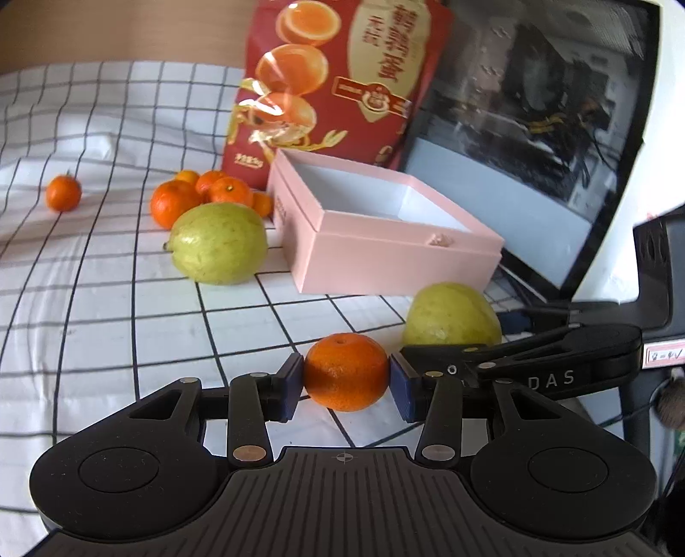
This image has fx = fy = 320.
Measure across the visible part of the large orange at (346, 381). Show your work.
Physical size ≈ 3.5 cm
Edge pixels: (346, 333), (346, 411)
Size in pixels = 411 − 333 = 78 px
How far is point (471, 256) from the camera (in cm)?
27.8
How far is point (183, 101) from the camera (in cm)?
35.7
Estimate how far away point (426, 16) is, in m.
0.33
